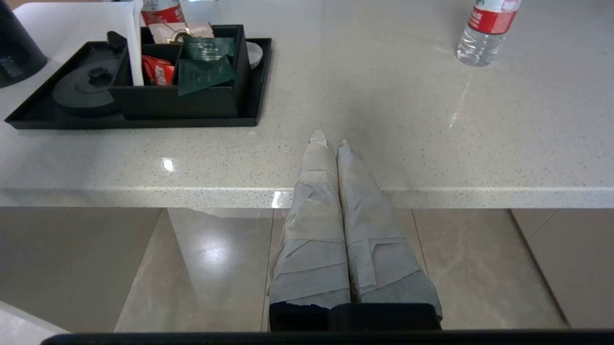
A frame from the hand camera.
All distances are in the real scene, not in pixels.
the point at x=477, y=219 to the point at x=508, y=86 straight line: 0.931 m
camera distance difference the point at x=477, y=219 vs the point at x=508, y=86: 0.790 m
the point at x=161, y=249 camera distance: 1.212 m
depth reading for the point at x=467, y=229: 1.204 m
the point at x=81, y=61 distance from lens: 0.498 m
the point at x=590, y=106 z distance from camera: 0.410 m
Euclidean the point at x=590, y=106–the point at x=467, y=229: 0.885 m
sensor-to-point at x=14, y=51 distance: 0.459 m
